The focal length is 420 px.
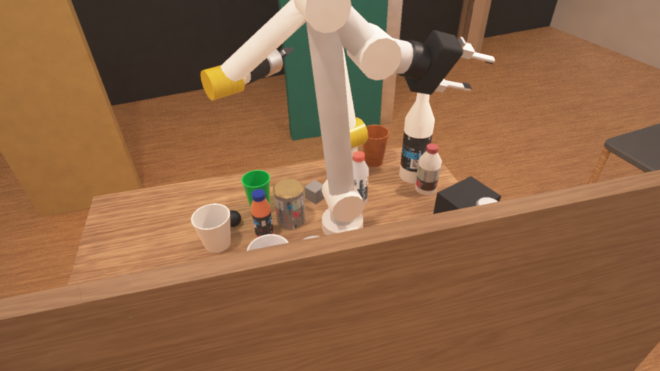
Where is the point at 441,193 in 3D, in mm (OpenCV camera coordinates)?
(268, 19, 1006)

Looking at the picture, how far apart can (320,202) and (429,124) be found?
1.158 feet

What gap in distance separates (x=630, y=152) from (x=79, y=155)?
7.702 feet

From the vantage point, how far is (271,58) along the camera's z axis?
112.5 centimetres

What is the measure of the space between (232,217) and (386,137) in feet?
1.577

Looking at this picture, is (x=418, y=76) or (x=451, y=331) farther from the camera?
(x=418, y=76)

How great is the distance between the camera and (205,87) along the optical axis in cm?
105.1

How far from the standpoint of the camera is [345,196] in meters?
0.938

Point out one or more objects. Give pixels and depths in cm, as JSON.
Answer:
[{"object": "block", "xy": [314, 192], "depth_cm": 110.3}, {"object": "bottle", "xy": [261, 214], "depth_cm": 96.6}, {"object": "cup", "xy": [211, 219], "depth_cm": 101.3}, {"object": "can", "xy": [289, 203], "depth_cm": 99.5}]

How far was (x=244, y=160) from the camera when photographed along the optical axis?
2.431 meters

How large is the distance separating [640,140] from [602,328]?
1474mm

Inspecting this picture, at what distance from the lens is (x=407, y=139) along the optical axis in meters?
1.117

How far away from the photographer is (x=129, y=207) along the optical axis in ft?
3.708

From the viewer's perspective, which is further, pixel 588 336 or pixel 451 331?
pixel 588 336

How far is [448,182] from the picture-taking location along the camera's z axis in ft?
3.910

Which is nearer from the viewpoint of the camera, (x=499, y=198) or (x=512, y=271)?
(x=512, y=271)

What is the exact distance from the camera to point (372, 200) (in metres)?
1.135

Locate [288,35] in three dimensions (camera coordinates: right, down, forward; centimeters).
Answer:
(-9.9, -35.8, 100.1)
